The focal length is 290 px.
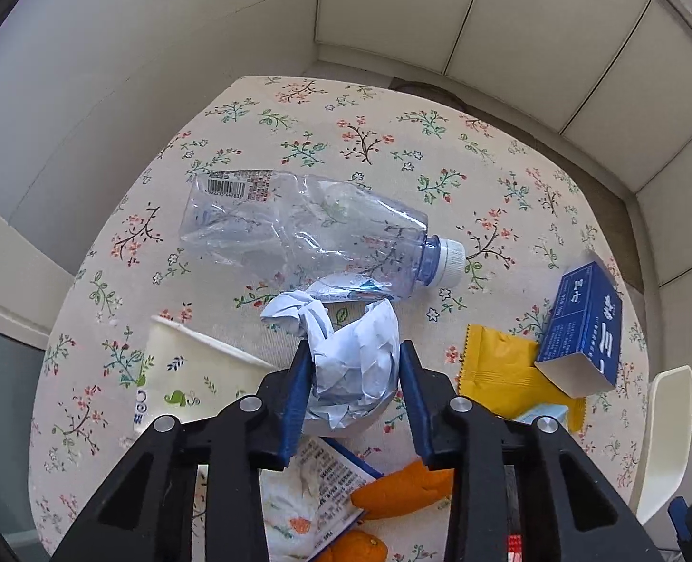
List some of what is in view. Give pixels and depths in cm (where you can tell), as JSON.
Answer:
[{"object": "paper cup", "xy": [192, 366], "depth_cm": 13.7}, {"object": "yellow wrapper", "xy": [496, 371], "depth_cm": 18.1}, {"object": "flowered tablecloth", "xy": [396, 148], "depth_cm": 24.0}, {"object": "crushed clear bottle", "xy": [311, 224]}]

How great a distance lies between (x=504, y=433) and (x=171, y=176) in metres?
0.291

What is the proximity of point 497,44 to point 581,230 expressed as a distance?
623 millimetres

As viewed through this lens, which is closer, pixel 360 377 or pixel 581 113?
pixel 360 377

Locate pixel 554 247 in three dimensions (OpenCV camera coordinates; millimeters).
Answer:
(202, -32, 232)

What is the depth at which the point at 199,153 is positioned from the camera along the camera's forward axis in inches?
9.18

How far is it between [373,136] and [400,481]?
26.5cm

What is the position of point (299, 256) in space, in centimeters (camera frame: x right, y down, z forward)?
(-2.8, -1.5, 17.4)

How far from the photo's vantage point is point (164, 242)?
198 mm

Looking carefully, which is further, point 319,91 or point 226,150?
point 319,91

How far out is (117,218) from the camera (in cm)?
20.1

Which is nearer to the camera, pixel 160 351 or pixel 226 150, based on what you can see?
pixel 160 351

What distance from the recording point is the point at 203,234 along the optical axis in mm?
165

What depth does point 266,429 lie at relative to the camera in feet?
0.232

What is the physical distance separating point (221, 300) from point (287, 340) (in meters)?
0.054

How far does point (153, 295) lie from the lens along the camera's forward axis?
18.2 centimetres

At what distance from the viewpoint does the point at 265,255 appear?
17.5 cm

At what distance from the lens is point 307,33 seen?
609 millimetres
